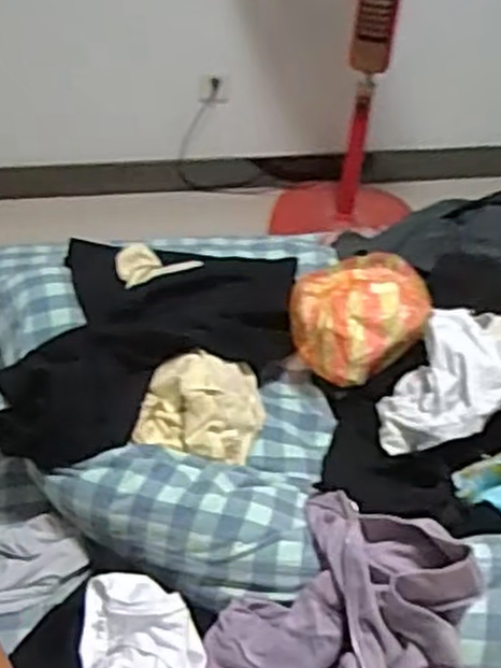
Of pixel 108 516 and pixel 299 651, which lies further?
pixel 108 516

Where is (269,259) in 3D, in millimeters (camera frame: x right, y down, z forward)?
(24, -110, 1257)

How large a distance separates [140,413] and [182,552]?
19.3 centimetres

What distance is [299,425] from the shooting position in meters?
1.13

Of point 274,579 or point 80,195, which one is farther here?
point 80,195

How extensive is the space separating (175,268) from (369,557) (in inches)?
21.03

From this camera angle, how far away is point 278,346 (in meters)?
1.18

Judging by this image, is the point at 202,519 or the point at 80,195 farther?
the point at 80,195

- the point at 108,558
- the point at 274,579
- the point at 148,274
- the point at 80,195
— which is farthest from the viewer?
the point at 80,195

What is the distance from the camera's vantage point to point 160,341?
104.5 centimetres

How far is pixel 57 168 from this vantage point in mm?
2354

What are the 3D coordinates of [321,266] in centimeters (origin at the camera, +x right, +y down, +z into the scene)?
(10.5, -10.3, 129.3)

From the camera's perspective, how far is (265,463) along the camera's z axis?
1.03 m

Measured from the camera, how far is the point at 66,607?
3.031 feet

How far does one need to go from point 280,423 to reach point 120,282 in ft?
0.95

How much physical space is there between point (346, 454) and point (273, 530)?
223 mm

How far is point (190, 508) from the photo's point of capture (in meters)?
0.90

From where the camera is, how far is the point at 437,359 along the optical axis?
1048mm

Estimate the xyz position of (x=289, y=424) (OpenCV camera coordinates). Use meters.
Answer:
(0.049, 0.123, 1.124)

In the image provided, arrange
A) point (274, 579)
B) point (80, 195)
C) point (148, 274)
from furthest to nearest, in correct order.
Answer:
point (80, 195) → point (148, 274) → point (274, 579)

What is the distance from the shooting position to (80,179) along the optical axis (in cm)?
238.3

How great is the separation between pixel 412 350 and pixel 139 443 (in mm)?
403

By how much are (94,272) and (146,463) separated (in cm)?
33.9
